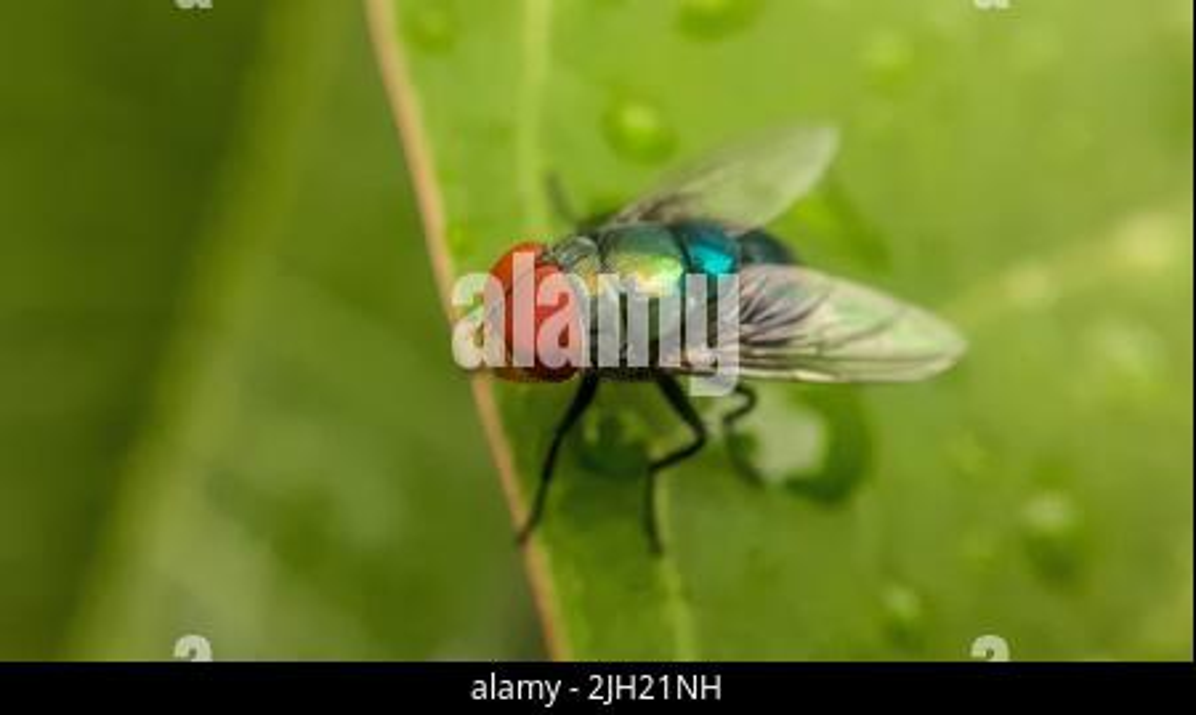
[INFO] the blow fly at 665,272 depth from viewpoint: 68 mm
